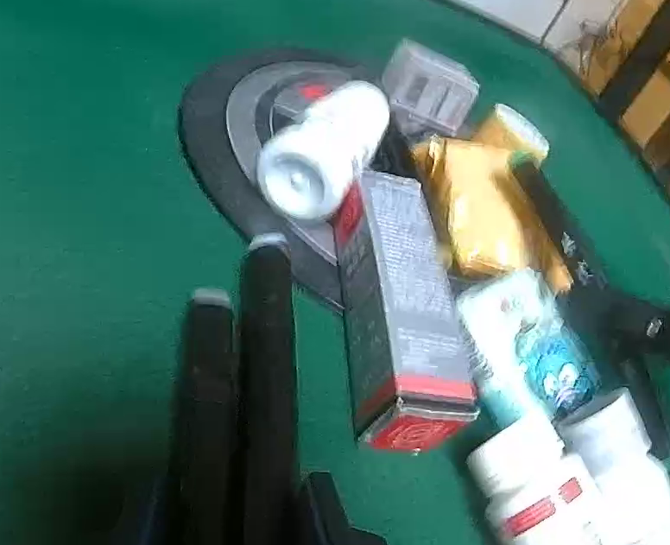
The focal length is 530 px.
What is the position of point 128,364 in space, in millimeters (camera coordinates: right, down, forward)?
(-53, 23, 129)

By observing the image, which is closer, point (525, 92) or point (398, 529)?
point (398, 529)

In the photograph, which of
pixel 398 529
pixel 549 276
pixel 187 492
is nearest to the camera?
pixel 187 492

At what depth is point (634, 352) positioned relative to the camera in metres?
0.18

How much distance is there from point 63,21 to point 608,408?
299mm

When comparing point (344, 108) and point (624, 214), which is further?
point (624, 214)

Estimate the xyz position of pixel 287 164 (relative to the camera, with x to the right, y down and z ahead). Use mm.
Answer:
(-15, -36, 177)

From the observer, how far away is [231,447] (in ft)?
0.37

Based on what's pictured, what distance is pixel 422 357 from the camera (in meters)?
0.14

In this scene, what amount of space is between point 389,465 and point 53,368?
95mm

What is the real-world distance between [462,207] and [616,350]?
8.5 centimetres

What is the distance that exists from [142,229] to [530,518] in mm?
143

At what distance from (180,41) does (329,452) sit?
8.78 inches

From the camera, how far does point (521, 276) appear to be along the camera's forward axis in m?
0.20

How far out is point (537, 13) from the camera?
1.30m

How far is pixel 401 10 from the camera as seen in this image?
473 mm

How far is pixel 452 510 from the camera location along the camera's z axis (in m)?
0.14

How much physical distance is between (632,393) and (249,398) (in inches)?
5.72

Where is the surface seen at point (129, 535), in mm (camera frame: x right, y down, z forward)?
(-35, 46, 80)

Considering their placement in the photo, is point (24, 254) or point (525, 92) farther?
point (525, 92)

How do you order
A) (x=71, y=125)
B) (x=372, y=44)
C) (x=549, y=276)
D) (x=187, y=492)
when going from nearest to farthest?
(x=187, y=492) < (x=71, y=125) < (x=549, y=276) < (x=372, y=44)

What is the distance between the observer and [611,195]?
39.5 cm

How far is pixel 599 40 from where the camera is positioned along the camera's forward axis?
1384mm
